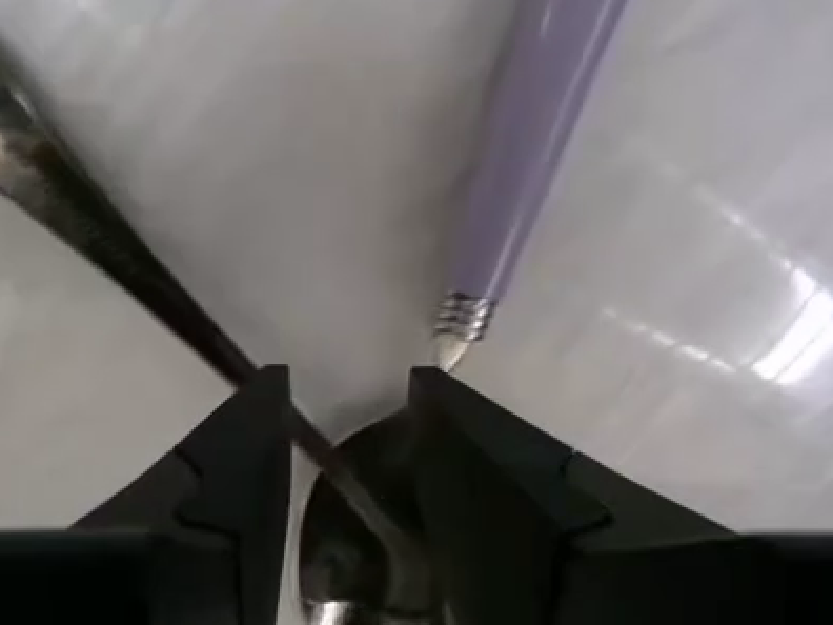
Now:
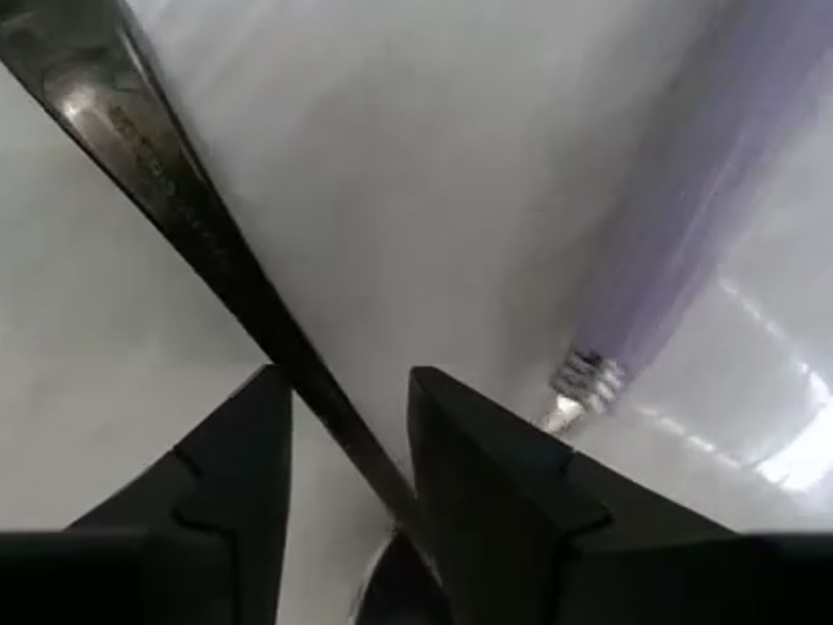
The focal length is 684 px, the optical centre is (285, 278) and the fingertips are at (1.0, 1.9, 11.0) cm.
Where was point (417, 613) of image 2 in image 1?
[344, 539]
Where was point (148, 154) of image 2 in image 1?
[52, 184]
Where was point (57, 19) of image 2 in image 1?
out of view
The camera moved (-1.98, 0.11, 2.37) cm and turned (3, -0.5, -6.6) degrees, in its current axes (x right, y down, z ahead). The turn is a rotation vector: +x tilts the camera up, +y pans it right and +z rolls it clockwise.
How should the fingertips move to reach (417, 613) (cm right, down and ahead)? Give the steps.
Match in image 1: (344, 539)
Lens distortion: small
Corrected for the turn = (344, 539) rotated by (-3, 0.5, 6.6) degrees = (318, 587)
Shift in x = 318 - 417 = -99 px
Pixels from centre = 318 - 285 = 33 px
Depth = (focal length * move right - pixels from centre * move ahead) / shift = (684 * (-1.98) - 33 * 2.37) / (-99) = (-1354.32 - 78.21) / (-99) = -1432.53 / (-99) = 14.5 cm
Right of the camera = (x - centre x) * depth / focal length = (417 - 285) * 14.5 / 684 = 2.8 cm
Down from the camera = (y - centre y) * depth / focal length = (613 - 278) * 14.5 / 684 = 7.1 cm
Offset = (right, down, depth) - fingertips = (2.8, 7.1, 14.5) - (1.0, 1.9, 11.0) = (1.8, 5.2, 3.5) cm
Between the fingers? no
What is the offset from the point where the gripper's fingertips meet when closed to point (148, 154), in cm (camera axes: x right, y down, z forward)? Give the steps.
Match in image 1: (52, 184)
Lens distortion: small
Corrected for the turn = (52, 184) rotated by (-3, 0.5, 6.6) degrees = (70, 195)
Shift in x = 70 - 148 = -78 px
Pixels from centre = 70 - 285 = -215 px
Depth = (focal length * move right - pixels from centre * move ahead) / shift = (684 * (-1.98) - (-215) * 2.37) / (-78) = (-1354.32 - (-509.55)) / (-78) = -844.77 / (-78) = 10.8 cm
Right of the camera = (x - centre x) * depth / focal length = (148 - 285) * 10.8 / 684 = -2.2 cm
Down from the camera = (y - centre y) * depth / focal length = (154 - 278) * 10.8 / 684 = -2.0 cm
Offset = (right, down, depth) - fingertips = (-2.2, -2.0, 10.8) - (1.0, 1.9, 11.0) = (-3.2, -3.9, -0.2) cm
Between the fingers? no
